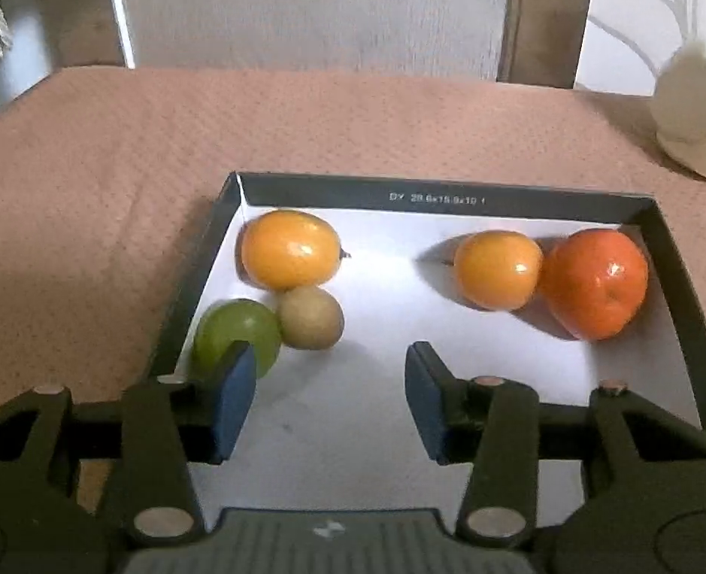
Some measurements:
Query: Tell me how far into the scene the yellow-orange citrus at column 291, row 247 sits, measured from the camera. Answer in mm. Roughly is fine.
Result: Maybe 204 millimeters.
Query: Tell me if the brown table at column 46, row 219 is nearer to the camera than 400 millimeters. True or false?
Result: True.
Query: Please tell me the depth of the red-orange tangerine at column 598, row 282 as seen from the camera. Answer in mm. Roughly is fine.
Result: About 182 millimeters.
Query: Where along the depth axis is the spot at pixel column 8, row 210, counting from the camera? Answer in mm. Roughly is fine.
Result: Approximately 261 millimeters.
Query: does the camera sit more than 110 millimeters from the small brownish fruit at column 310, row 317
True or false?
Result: True.
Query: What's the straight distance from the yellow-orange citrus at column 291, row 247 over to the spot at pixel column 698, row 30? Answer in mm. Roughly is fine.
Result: About 440 millimeters apart.
